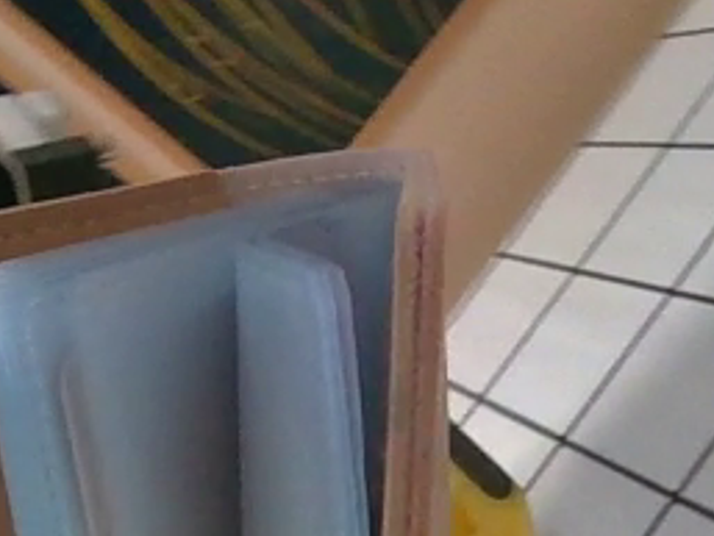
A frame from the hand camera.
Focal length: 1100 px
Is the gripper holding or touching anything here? No gripper fingers can be made out, so I can't tell whether it is holding or touching anything.
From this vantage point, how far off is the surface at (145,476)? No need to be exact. 4 in
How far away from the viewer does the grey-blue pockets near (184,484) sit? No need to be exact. 4 in
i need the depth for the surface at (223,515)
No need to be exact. 4 in
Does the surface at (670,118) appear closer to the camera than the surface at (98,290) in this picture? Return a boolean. false
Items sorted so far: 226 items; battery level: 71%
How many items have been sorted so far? 226 items have been sorted so far.
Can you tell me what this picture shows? It shows a close-up of an open brown wallet or card holder with bluish plastic sleeves, in front of a white surface with dark grid lines.
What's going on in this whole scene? An open brown holder with stitched edges and cloudy blue plastic sleeves fills much of the foreground. Behind it are tan, wood-like bars around a dark green area with yellowish curved strands, and a white surface with dark grid lines lies to the right. Part of a yellow and black object peeks out near the bottom.
